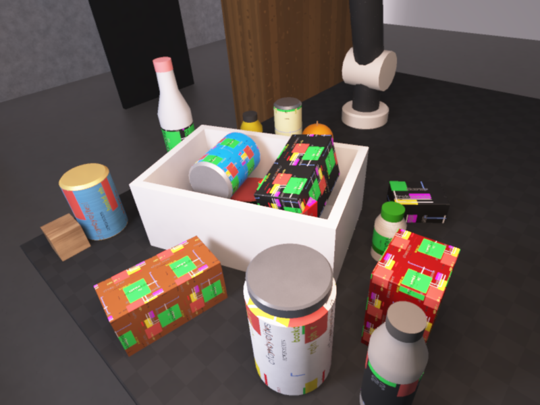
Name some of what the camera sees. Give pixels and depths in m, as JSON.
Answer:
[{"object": "bottle", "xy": [387, 227], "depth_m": 0.495}, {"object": "box", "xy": [300, 175], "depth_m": 0.469}, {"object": "block", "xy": [65, 236], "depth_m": 0.565}, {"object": "can", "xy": [94, 200], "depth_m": 0.563}]

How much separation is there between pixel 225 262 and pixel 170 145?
0.275 m

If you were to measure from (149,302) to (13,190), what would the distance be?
84.81 inches

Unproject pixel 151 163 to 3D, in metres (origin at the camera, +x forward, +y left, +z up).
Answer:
(2.245, 0.727, 0.242)

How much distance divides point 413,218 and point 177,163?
394 millimetres

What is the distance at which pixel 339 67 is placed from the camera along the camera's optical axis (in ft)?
6.161

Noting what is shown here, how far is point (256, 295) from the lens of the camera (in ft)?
1.036

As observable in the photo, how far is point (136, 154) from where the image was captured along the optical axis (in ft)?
7.698

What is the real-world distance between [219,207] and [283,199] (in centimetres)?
8.7

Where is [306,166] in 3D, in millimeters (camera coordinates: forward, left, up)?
(478, -48, 47)

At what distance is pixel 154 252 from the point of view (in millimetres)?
580

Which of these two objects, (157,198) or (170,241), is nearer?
(157,198)

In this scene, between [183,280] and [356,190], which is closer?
[183,280]

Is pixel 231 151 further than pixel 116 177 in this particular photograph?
No

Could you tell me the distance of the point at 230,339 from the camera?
45.0 cm

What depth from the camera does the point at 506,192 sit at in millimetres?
646

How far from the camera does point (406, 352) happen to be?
293 mm

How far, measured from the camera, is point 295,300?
309 millimetres
